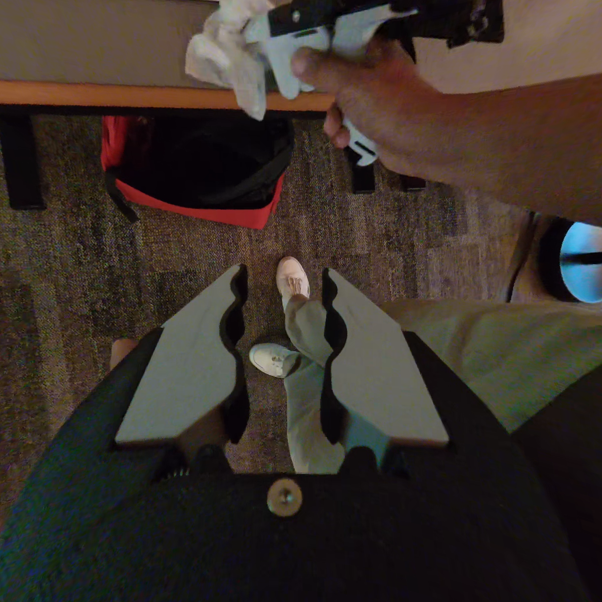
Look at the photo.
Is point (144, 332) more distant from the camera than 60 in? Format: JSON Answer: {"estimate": false}
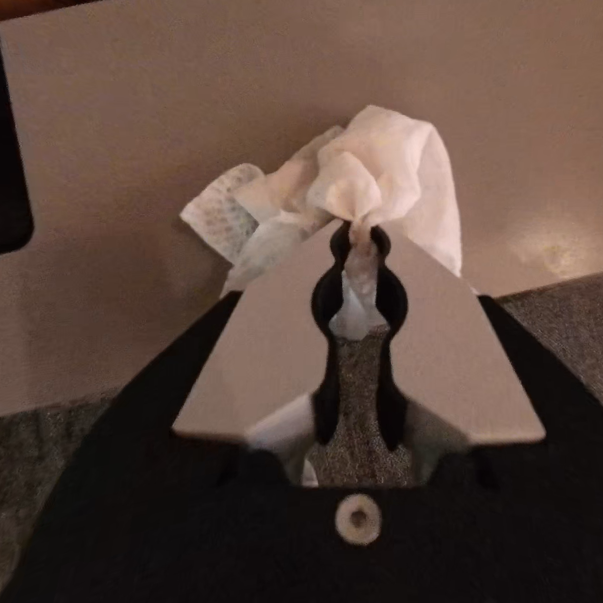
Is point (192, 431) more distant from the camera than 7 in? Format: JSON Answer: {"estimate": false}
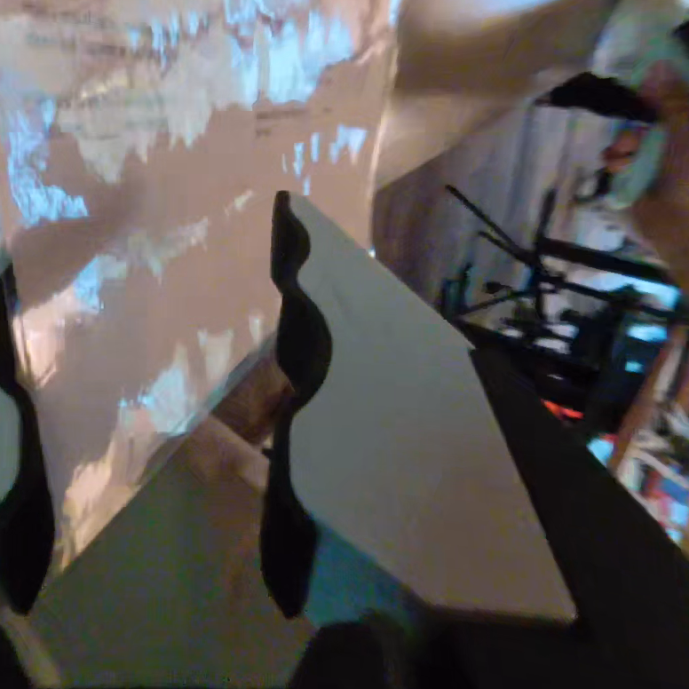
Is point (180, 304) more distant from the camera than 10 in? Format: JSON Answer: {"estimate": false}
